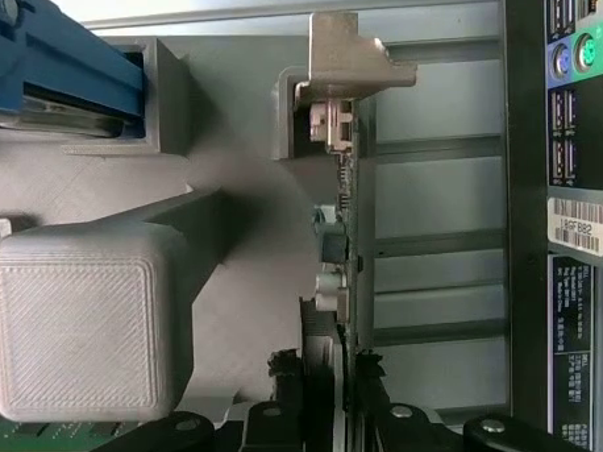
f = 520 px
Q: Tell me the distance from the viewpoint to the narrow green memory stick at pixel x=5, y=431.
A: Roughly 20.9 centimeters.
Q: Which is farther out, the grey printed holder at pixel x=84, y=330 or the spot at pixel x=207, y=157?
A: The spot at pixel x=207, y=157.
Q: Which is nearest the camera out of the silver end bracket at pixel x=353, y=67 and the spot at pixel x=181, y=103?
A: The silver end bracket at pixel x=353, y=67.
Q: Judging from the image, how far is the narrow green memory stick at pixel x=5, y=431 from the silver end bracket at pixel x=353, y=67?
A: Roughly 20.2 centimeters.
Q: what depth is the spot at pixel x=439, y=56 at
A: Roughly 21.0 centimeters.
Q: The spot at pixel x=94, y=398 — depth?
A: Roughly 7.7 centimeters.
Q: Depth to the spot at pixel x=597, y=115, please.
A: Roughly 16.7 centimeters.
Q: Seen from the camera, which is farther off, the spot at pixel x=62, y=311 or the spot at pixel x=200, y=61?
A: The spot at pixel x=200, y=61.
